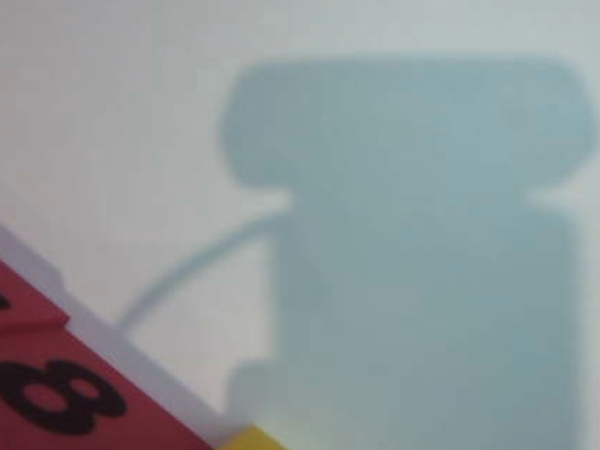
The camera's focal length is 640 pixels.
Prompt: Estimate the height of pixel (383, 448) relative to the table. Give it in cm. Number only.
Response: 0.0

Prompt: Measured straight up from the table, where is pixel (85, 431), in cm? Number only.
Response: 3.9

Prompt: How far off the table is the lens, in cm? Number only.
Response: 14.4

